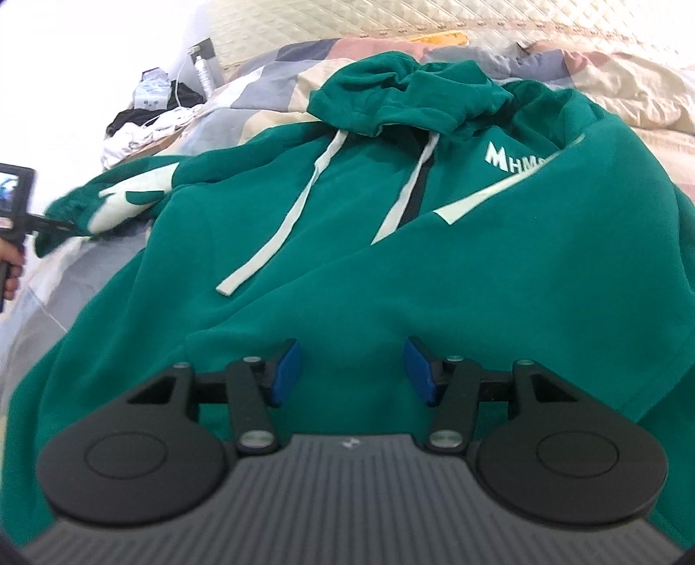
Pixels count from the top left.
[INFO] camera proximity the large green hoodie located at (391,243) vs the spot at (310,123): the large green hoodie located at (391,243)
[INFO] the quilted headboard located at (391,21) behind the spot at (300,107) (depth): 0.121 m
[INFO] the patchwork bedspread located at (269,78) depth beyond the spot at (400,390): 0.492 m
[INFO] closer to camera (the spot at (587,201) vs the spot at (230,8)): the spot at (587,201)
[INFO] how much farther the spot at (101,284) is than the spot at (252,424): 0.264 m
